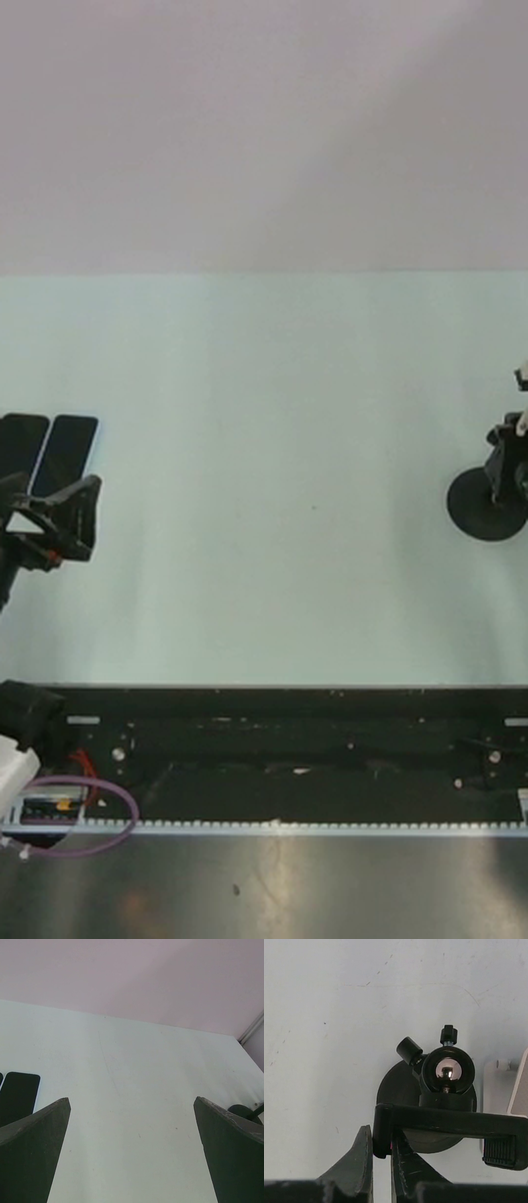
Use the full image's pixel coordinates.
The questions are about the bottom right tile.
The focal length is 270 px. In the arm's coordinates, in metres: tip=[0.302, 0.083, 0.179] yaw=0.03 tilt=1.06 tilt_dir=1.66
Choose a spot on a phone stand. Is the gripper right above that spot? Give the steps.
Phone stand: at (448, 1120)
Going straight down, the gripper lands at: (384, 1132)
Offset right in the picture ≈ 0.033 m
Offset up in the picture ≈ 0.004 m
Picture right, in the arm's axes = (cos(yaw), sin(yaw)) = (cos(0.03), sin(0.03)) = (1.000, 0.030)
Picture up, in the arm's axes = (-sin(yaw), cos(yaw)) = (-0.030, 1.000)
Move = offset right × picture right + offset up × picture up = 0.033 × (1.000, 0.030) + 0.004 × (-0.030, 1.000) = (0.033, 0.005) m
New position = tip + move = (0.302, 0.083) + (0.033, 0.005) = (0.335, 0.088) m
Length of the move = √(0.033² + 0.005²) = 0.033 m
Lined up (within 0.02 m)? 0.033 ≥ 0.02, so no
